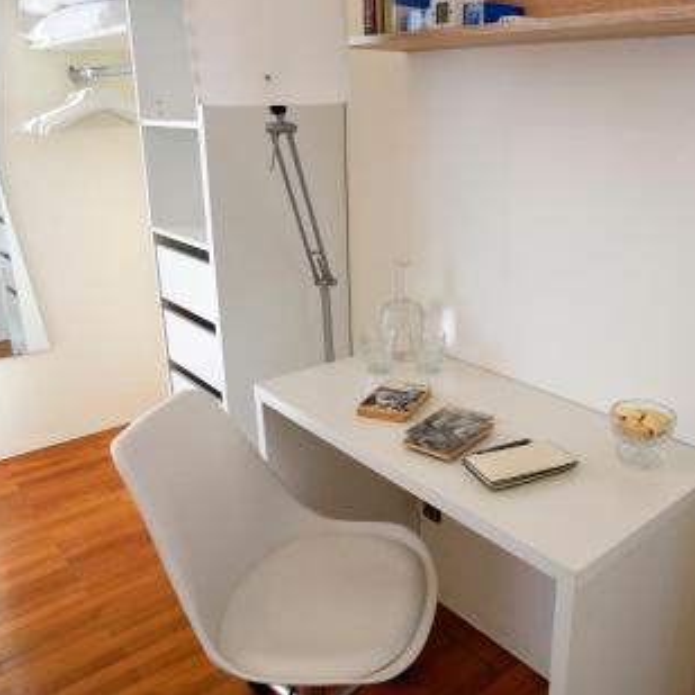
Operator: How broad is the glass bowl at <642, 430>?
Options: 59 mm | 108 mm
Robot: 108 mm
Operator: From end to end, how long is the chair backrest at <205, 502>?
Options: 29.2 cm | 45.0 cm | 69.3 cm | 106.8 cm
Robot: 45.0 cm
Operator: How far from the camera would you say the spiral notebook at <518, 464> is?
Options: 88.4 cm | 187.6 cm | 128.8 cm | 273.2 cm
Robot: 128.8 cm
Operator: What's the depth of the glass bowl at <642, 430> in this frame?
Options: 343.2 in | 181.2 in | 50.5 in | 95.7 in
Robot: 50.5 in
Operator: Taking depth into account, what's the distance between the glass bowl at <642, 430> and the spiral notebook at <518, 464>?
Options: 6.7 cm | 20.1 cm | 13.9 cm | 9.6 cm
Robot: 20.1 cm
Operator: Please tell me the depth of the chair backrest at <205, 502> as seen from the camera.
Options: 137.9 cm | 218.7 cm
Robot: 137.9 cm
